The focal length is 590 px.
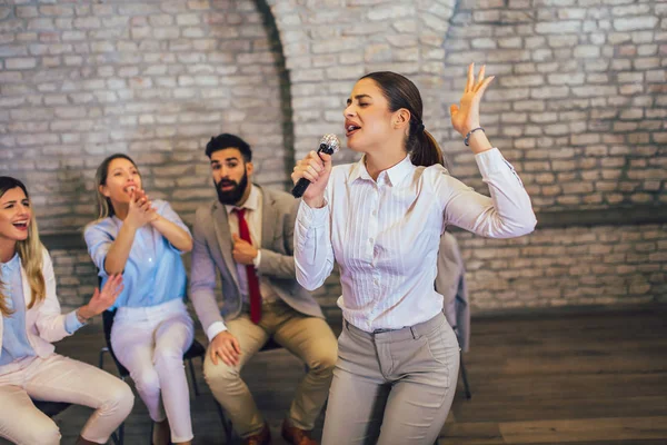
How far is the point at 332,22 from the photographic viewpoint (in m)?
3.99

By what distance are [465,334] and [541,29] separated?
7.89 ft

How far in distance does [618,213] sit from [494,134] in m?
1.11

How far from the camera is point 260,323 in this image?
3.08 meters

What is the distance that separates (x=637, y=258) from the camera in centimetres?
452

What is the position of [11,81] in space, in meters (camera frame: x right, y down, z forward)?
(-2.35, -1.03, 4.30)

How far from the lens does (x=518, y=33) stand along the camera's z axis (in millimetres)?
4234

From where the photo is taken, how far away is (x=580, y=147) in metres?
4.37

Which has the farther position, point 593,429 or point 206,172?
point 206,172

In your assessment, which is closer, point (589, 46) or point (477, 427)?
point (477, 427)

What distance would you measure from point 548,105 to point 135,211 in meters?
3.05

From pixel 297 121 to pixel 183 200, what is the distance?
42.2 inches

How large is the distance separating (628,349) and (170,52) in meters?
3.75

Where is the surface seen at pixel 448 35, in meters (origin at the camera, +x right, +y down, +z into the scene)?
(0.83, -1.35, 4.24)

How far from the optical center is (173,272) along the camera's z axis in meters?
3.11

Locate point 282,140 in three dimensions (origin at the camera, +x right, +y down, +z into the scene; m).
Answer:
(-0.38, -0.61, 4.40)

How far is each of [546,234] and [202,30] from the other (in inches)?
117

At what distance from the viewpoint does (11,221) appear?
101 inches

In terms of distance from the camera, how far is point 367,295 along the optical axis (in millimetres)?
1911

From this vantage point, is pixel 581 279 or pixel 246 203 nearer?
pixel 246 203

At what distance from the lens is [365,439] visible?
76.3 inches
